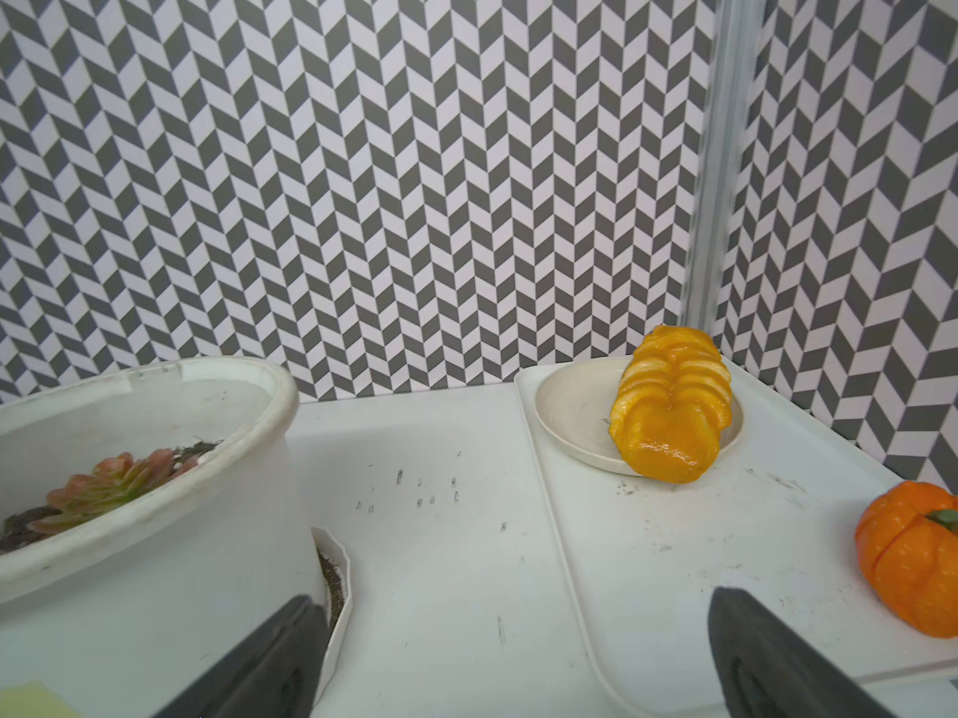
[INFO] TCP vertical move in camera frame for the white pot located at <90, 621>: Down
